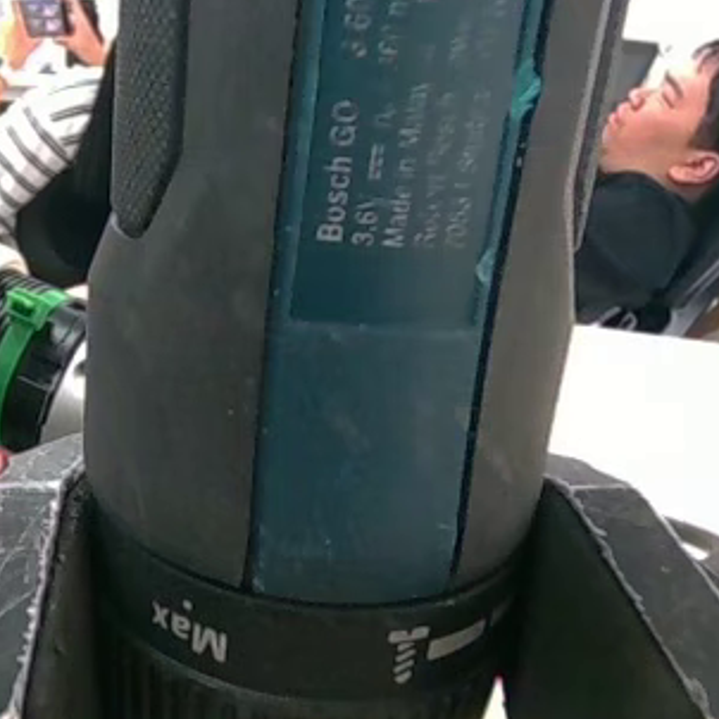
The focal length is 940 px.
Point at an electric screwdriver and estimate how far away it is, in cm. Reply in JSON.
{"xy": [329, 317], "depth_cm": 6.3}
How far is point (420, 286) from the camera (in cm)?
6.2
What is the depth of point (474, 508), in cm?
7.0
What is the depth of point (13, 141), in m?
1.22
